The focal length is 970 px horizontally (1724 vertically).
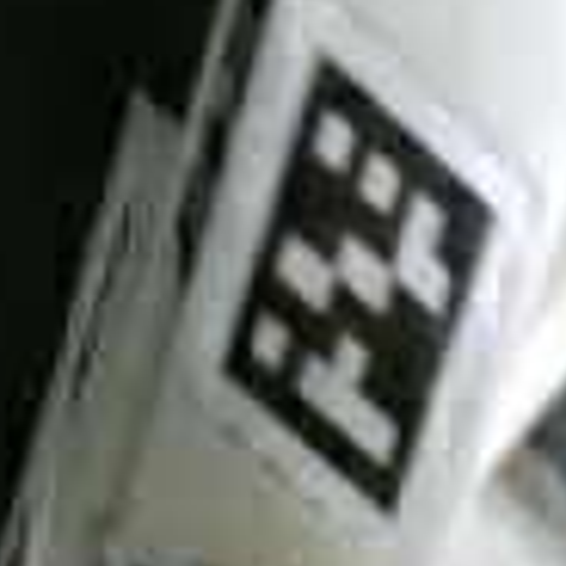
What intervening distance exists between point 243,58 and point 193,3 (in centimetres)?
9.6

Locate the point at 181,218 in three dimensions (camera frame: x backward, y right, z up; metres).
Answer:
(-0.094, -0.010, 0.004)

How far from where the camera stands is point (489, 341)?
0.303 feet

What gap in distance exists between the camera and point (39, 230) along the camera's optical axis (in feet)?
0.605

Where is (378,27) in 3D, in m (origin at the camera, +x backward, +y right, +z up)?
(-0.085, 0.008, 0.012)

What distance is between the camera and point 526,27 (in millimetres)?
88

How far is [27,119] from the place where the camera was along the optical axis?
0.591ft

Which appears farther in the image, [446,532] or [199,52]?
[199,52]

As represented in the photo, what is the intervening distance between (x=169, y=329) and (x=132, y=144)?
3.29 inches

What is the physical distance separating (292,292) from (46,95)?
0.340ft

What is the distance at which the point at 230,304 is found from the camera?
8.8 centimetres

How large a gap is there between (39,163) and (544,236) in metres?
0.115

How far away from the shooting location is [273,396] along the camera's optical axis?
0.090 metres

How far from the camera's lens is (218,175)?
8.7cm

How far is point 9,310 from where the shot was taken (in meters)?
0.186

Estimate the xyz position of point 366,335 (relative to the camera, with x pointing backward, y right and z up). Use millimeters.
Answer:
(-90, 8, -3)

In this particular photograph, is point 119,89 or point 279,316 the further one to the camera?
point 119,89

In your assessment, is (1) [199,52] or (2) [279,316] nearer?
(2) [279,316]

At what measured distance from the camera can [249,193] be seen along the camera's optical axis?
0.283 feet
